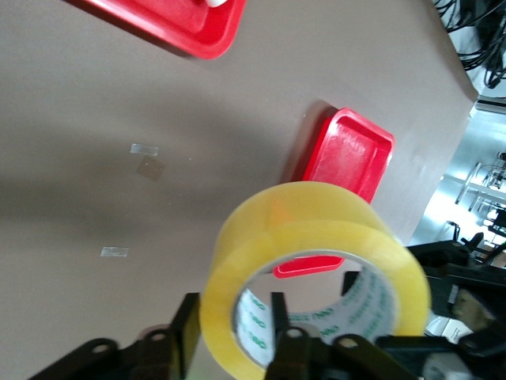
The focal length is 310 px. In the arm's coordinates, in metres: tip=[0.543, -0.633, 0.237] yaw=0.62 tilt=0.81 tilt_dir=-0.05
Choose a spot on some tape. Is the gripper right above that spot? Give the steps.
Tape: pixel (296, 219)
Spot straight below the gripper: (236, 309)
Error right in the picture ≈ 0.027 m
Error up in the picture ≈ 0.055 m
Picture right, in the arm's axes = (cos(yaw), sin(yaw)) = (cos(0.62), sin(0.62)) = (0.814, 0.581)
Picture up, in the arm's axes = (-sin(yaw), cos(yaw)) = (-0.581, 0.814)
Move = error right * picture right + error up * picture up = 0.027 * (0.814, 0.581) + 0.055 * (-0.581, 0.814) = (-0.010, 0.060) m
Goal = tip + move = (0.543, -0.633) + (-0.010, 0.060) = (0.533, -0.573) m
Length of the move = sqrt((-0.010)^2 + 0.060^2) = 0.061 m
Lined up (within 0.02 m)? 0.061 >= 0.02, so no
